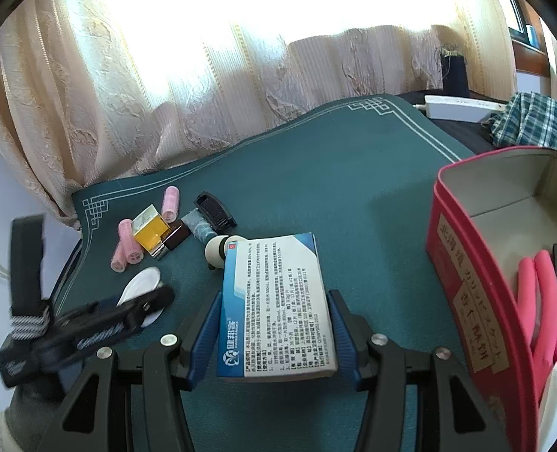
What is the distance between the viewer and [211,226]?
0.805ft

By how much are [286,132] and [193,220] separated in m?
0.23

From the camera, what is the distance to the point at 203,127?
1.283 ft

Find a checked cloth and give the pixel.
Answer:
[533,120]

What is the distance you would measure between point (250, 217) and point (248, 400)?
0.18 meters

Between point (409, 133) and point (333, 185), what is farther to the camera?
point (409, 133)

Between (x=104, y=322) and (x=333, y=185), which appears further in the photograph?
(x=333, y=185)

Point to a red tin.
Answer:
(503, 266)

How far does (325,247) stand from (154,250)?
0.678 feet

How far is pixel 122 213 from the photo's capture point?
0.45m

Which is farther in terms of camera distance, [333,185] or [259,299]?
[333,185]

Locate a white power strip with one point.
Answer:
[461,106]

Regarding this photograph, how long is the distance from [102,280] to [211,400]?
1.013 ft

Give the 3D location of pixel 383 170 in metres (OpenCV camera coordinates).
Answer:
(0.112, -0.061, 0.224)

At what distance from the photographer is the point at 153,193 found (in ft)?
1.49

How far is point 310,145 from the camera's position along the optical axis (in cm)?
32.1

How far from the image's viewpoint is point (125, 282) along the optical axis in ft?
0.87

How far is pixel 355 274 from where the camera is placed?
0.16 m

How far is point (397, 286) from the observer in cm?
13.5

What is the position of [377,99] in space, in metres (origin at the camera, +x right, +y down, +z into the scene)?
(0.185, -0.240, 0.355)
